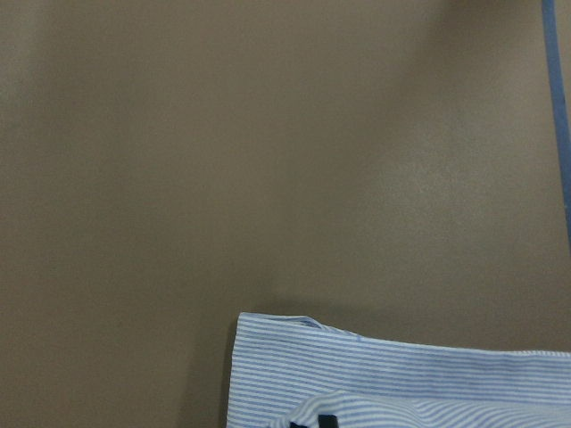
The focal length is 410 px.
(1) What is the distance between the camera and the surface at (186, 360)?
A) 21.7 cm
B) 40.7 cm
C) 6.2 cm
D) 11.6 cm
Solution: A)
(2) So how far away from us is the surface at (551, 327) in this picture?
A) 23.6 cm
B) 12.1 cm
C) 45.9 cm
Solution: A)
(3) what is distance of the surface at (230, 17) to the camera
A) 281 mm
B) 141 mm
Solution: A)
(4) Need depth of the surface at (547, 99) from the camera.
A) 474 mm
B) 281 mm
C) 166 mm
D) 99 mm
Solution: B)
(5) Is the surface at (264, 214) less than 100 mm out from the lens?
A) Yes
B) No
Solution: B)
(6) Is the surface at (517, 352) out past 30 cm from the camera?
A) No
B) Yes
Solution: A)
